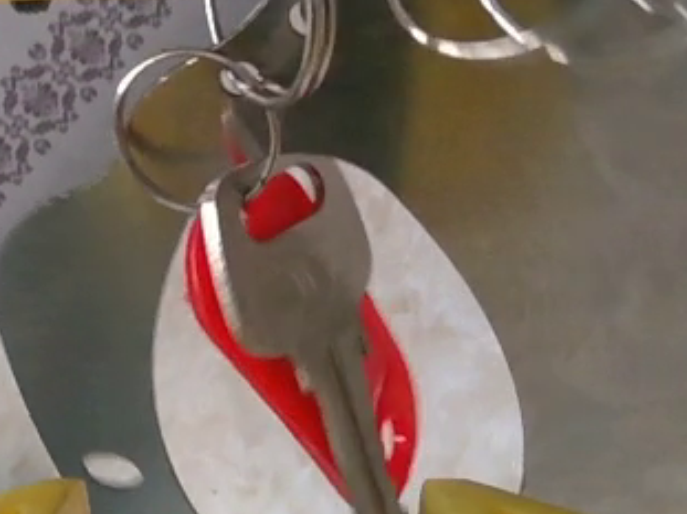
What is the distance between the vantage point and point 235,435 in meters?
0.429

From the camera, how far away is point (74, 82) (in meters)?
0.704

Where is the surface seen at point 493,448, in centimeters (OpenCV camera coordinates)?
(5.5, 7.1, 33.7)

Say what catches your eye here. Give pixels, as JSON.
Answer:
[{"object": "small ring", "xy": [188, 124]}, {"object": "keyring", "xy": [316, 261]}, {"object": "silver key", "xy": [321, 327]}]

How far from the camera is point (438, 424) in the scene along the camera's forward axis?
1.178 feet

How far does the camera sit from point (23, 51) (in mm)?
674

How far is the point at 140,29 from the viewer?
71.0 cm

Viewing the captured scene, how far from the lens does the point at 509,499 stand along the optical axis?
0.088 m

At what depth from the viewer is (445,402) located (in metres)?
0.363

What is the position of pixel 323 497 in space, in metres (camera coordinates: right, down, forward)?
(-0.009, 0.101, 0.375)

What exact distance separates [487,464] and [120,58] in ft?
1.675

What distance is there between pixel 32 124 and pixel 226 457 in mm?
401

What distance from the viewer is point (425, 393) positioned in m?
0.372
